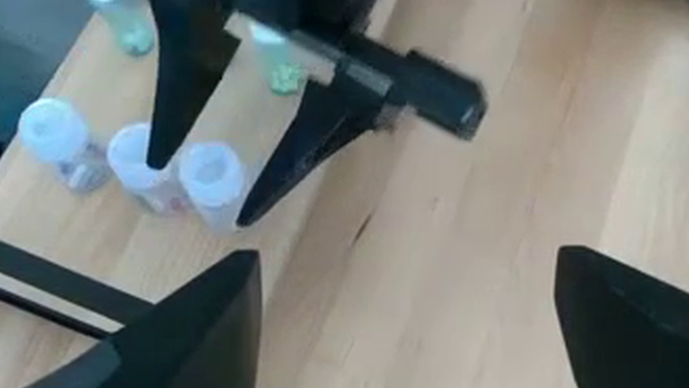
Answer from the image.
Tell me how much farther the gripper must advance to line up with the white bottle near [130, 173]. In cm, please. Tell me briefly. 24.2 centimetres from the fingertips.
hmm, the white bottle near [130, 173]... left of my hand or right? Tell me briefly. The white bottle near [130, 173]? left.
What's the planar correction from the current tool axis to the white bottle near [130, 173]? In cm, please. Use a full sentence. It's 13.5 centimetres to the left and 7.3 centimetres down in the gripper's frame.
